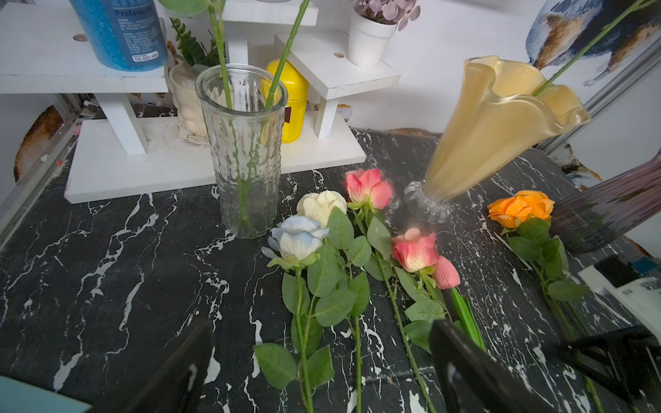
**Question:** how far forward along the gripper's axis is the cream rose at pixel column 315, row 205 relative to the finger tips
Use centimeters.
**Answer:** About 23.3 cm

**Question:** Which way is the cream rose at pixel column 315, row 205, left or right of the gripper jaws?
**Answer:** Left

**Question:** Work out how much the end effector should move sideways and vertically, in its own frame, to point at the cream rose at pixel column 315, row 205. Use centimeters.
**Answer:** Left 1.1 cm / down 6.8 cm

